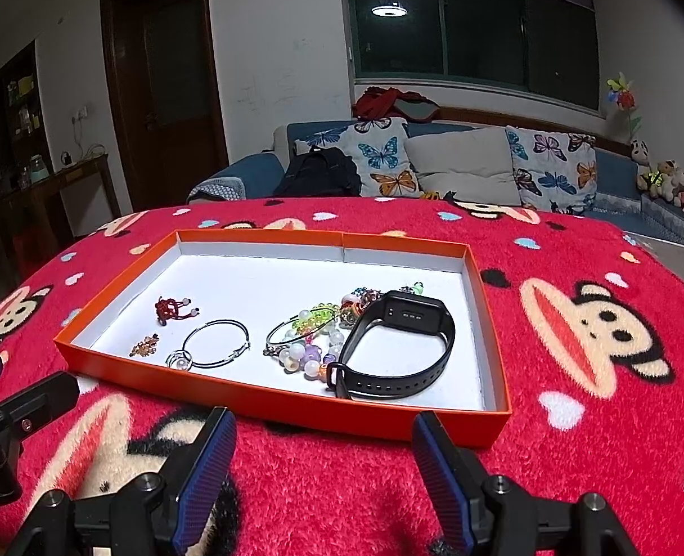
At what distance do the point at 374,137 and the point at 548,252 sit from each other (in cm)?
149.6

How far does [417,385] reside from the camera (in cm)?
18.3

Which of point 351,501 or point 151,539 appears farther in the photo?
point 351,501

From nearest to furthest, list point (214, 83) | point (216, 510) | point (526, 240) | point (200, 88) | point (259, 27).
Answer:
point (216, 510) → point (526, 240) → point (259, 27) → point (214, 83) → point (200, 88)

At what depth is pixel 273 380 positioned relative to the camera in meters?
0.198

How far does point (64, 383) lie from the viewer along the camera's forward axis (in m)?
0.114

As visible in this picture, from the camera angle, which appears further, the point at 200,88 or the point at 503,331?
the point at 200,88

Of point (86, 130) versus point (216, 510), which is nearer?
point (216, 510)

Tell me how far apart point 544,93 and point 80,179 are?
136.63 inches

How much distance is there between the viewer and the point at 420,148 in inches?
65.27

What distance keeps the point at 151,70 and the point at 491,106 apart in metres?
2.445

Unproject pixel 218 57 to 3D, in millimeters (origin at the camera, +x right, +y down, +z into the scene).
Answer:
(-713, -1380, 1707)

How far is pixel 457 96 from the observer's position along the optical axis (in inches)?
83.57

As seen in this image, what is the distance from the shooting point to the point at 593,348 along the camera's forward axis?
21.1cm

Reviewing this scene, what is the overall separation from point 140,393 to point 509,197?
1.780m

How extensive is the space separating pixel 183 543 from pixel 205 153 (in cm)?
246.9

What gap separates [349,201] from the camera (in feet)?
1.647

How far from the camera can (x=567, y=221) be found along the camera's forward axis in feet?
1.447

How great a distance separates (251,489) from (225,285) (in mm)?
195

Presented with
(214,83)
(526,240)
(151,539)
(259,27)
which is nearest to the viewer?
(151,539)

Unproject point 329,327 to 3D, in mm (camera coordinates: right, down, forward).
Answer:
(-8, 33, 226)

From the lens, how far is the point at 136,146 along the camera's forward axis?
2.077 m

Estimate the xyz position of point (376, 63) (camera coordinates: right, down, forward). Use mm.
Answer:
(278, -1622, 2241)
